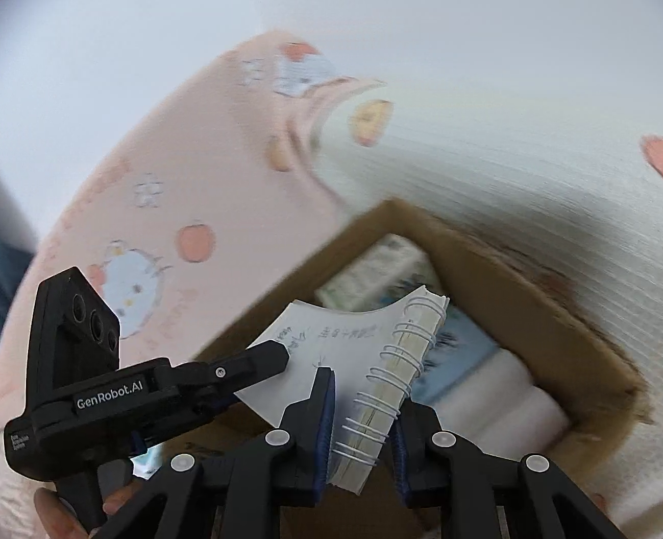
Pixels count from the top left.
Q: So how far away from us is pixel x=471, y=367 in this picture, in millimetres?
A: 207 millimetres
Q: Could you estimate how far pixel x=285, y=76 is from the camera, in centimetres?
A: 46.4 centimetres
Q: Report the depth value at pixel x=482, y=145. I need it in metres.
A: 0.183 metres
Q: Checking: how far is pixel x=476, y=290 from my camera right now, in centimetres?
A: 20.8 centimetres
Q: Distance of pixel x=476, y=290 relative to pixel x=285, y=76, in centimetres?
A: 46.8 centimetres
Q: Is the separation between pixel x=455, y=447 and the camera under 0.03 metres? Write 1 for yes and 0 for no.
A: 0
